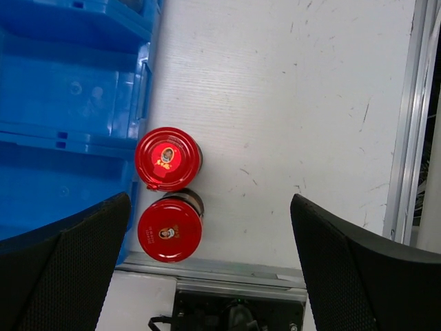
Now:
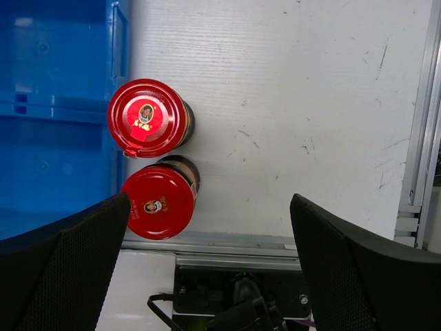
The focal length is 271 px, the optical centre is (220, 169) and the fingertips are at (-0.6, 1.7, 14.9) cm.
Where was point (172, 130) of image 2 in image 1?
[187, 169]
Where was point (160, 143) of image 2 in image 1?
[177, 180]
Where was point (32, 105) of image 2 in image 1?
[71, 141]
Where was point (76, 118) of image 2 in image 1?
[105, 153]
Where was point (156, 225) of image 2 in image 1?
[168, 249]
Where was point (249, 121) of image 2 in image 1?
[249, 161]
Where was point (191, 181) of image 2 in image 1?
[199, 212]
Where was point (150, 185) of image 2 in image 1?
[166, 214]
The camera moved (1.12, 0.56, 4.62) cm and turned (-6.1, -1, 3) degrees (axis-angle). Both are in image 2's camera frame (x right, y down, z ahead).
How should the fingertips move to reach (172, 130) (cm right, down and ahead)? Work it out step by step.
In image 1: (187, 169)
Lens distortion: small
With the camera's turn undone = (187, 169) rotated by (6.1, 1, -3) degrees = (191, 142)
Parallax in x = 191 - 172 = 19 px
Pixels from centre = 191 - 220 = -29 px
Depth = (focal length * move right - pixels from centre * move ahead) / parallax = (271 * 1.12 - (-29) * 4.62) / 19 = (303.52 - (-133.98)) / 19 = 437.5 / 19 = 23.0 cm
Right of the camera = (x - centre x) * depth / focal length = (172 - 220) * 23.0 / 271 = -4.1 cm
Down from the camera = (y - centre y) * depth / focal length = (130 - 169) * 23.0 / 271 = -3.3 cm
From the fingertips = (right, down, depth) - fingertips = (-4.1, -3.3, 23.0) - (-0.6, 1.7, 14.9) = (-3.5, -5.0, 8.1) cm
Would the fingertips close on that exact spot? no
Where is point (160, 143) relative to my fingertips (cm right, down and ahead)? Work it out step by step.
In image 1: (177, 180)
Lens distortion: small
With the camera's turn undone = (177, 180) rotated by (6.1, 1, -3) degrees = (182, 153)
Parallax in x = 182 - 160 = 22 px
Pixels from centre = 182 - 220 = -38 px
Depth = (focal length * move right - pixels from centre * move ahead) / parallax = (271 * 1.12 - (-38) * 4.62) / 22 = (303.52 - (-175.56)) / 22 = 479.08 / 22 = 21.8 cm
Right of the camera = (x - centre x) * depth / focal length = (160 - 220) * 21.8 / 271 = -4.8 cm
Down from the camera = (y - centre y) * depth / focal length = (143 - 169) * 21.8 / 271 = -2.1 cm
From the fingertips = (right, down, depth) - fingertips = (-4.8, -2.1, 21.8) - (-0.6, 1.7, 14.9) = (-4.2, -3.8, 6.9) cm
Would the fingertips close on that exact spot? no
